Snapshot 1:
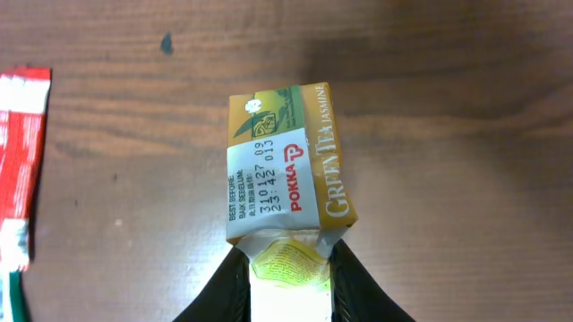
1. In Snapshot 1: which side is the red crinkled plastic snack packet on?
Left.
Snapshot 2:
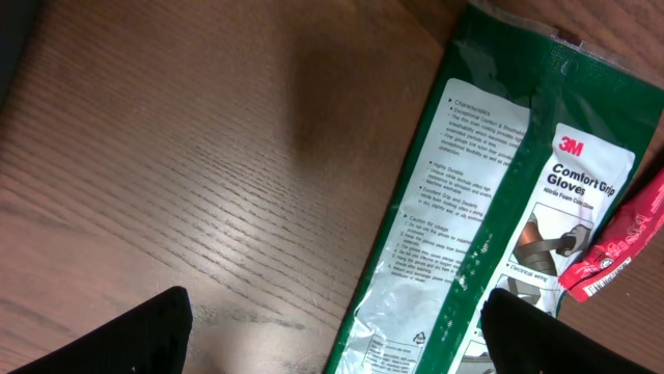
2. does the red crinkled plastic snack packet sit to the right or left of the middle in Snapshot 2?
Right.
